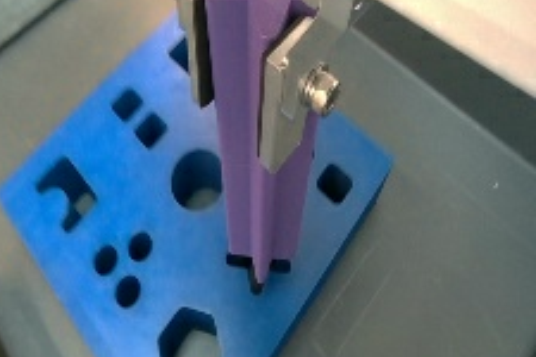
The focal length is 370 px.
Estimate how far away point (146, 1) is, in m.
0.443
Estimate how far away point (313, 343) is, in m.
0.285
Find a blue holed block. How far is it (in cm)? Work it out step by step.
Location: (122, 210)
Edge pixels: (34, 154), (296, 323)
Apparent span = sqrt((296 - 34)^2 + (323 - 154)^2) = 312 px
Real span ≈ 23.4 cm
Distance from the camera = focal length * real span / apparent span = 370 * 23.4 / 312 = 27.8 cm
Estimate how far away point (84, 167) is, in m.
0.303
